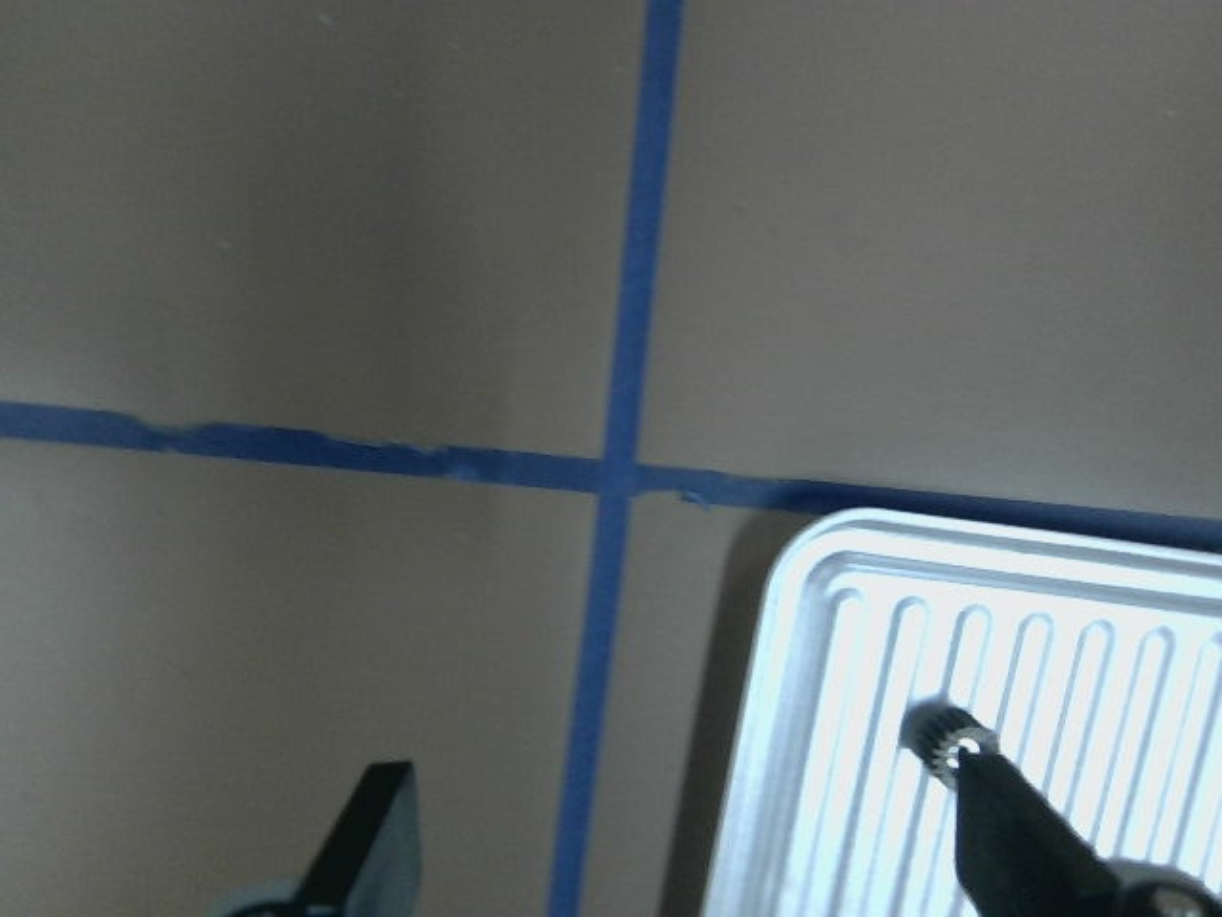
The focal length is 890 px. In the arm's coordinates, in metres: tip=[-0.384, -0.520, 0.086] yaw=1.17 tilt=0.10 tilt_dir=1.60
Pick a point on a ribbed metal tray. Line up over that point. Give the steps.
Ribbed metal tray: at (1079, 644)
Going straight down, the gripper lands at: (626, 633)
Gap right in the picture ≈ 0.136 m
Gap up in the picture ≈ -0.009 m
Picture right, in the arm's axes = (cos(yaw), sin(yaw)) = (cos(1.17), sin(1.17)) = (0.390, 0.921)
Picture up, in the arm's axes = (-sin(yaw), cos(yaw)) = (-0.921, 0.390)
Move = gap right · picture right + gap up · picture up = 0.136 · (0.390, 0.921) + (-0.009) · (-0.921, 0.390) = (0.061, 0.122) m
Goal = tip + move = (-0.384, -0.520) + (0.061, 0.122) = (-0.323, -0.398) m
Distance to move = √(0.061² + 0.122²) = 0.136 m
Lined up already (within 0.02 m)? 0.136 ≥ 0.02, so no
